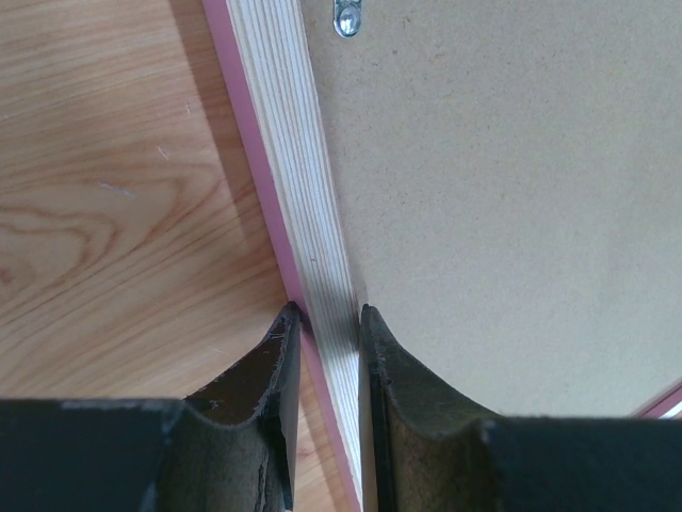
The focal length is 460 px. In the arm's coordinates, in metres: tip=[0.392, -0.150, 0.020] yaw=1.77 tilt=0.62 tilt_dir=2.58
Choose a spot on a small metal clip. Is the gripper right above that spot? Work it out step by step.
Small metal clip: at (347, 31)
Going straight down, the gripper lands at: (330, 313)
Error right in the picture ≈ 0.007 m
Error up in the picture ≈ 0.082 m
Picture right, in the arm's axes = (cos(yaw), sin(yaw)) = (cos(1.77), sin(1.77)) = (-0.198, 0.980)
Picture up, in the arm's axes = (-sin(yaw), cos(yaw)) = (-0.980, -0.198)
Move = error right · picture right + error up · picture up = 0.007 · (-0.198, 0.980) + 0.082 · (-0.980, -0.198) = (-0.082, -0.009) m
Target = tip + move = (0.392, -0.150) + (-0.082, -0.009) = (0.310, -0.159) m
Length of the move = √((-0.082)² + (-0.009)²) = 0.082 m
Lined up (within 0.02 m)? 0.082 ≥ 0.02, so no
